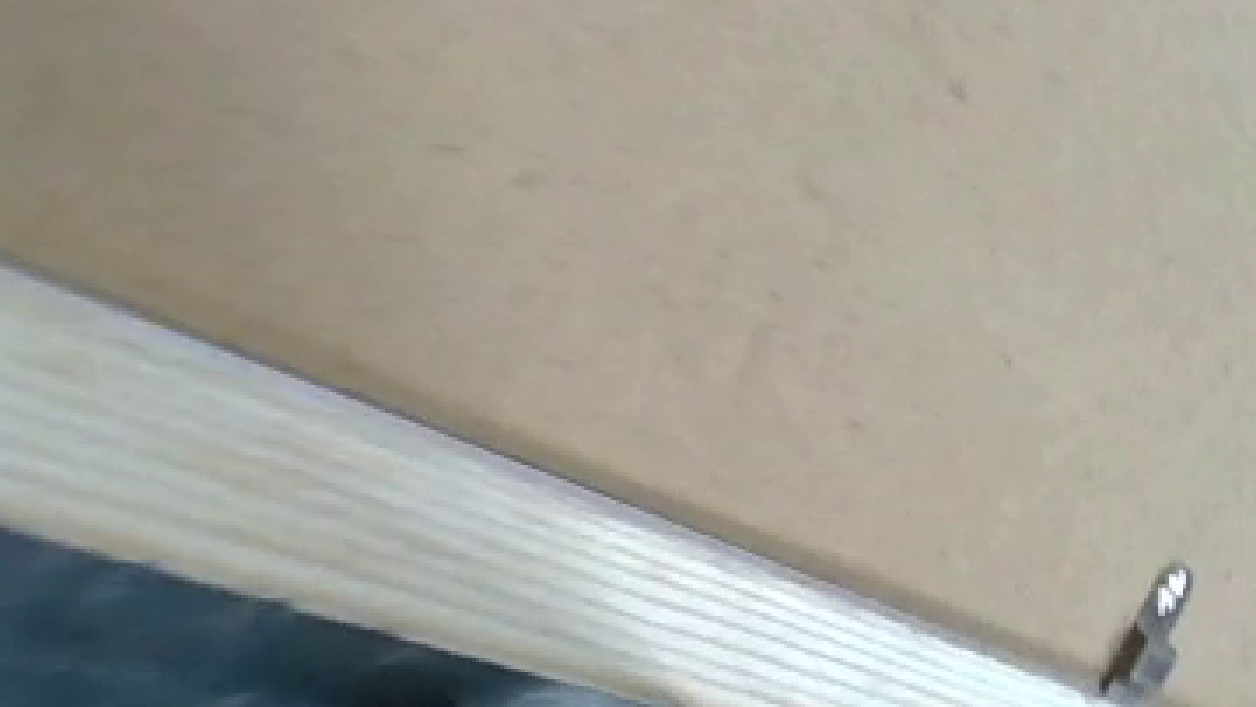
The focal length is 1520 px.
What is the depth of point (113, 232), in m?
0.111
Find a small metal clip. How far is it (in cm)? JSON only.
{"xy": [1138, 673], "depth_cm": 19.9}
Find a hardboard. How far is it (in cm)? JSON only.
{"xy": [1005, 141], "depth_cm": 15.3}
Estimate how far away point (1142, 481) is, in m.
0.184
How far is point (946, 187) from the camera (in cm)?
15.1
